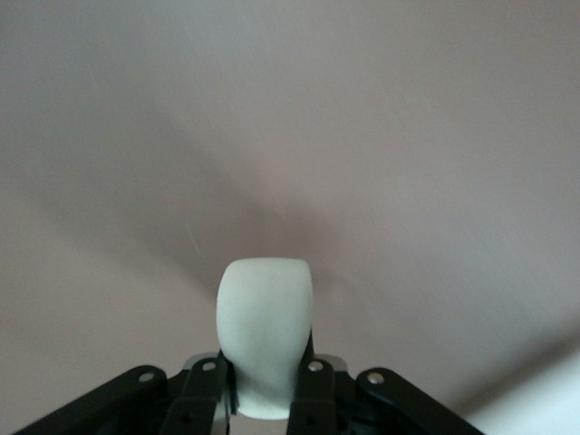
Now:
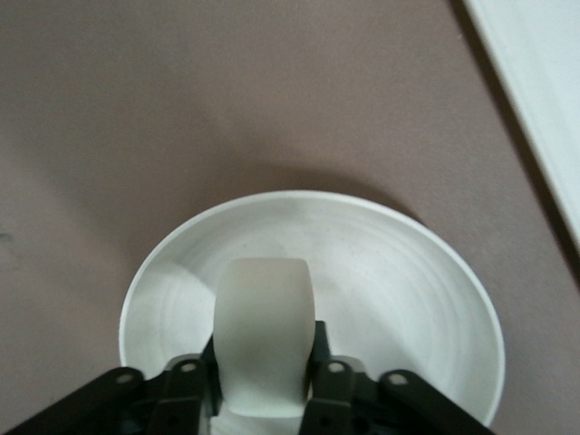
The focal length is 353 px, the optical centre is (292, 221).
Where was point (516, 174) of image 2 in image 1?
out of view
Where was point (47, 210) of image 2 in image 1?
out of view
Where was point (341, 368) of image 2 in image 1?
on the gripper
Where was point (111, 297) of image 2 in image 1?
out of view
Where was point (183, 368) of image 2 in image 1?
on the gripper
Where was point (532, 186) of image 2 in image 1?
out of view
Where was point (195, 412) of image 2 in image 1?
on the gripper
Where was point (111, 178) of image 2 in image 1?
out of view
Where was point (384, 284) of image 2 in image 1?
out of view
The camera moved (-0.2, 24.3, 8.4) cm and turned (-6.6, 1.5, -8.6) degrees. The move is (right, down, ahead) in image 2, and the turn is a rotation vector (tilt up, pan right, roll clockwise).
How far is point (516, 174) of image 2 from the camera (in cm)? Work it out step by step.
Match in image 1: out of view, so can't triangulate
Estimated depth ≈ 16.8 cm
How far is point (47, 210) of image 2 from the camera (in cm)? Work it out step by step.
Match in image 1: out of view, so can't triangulate
Estimated depth ≈ 19.7 cm
